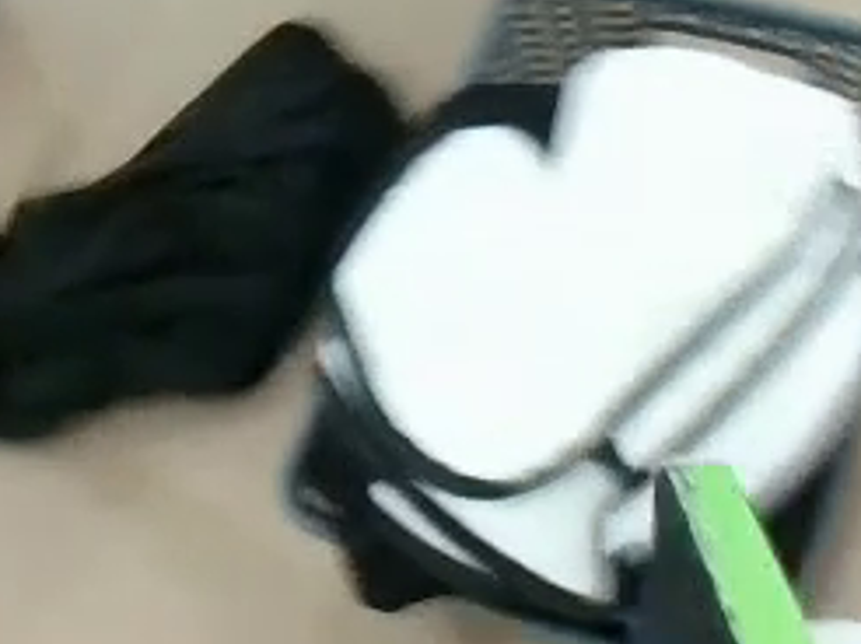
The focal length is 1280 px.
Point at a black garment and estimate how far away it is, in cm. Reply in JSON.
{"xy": [169, 278], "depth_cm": 69.0}
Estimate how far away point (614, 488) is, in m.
0.436
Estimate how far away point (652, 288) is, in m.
0.438
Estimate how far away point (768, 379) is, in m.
0.434
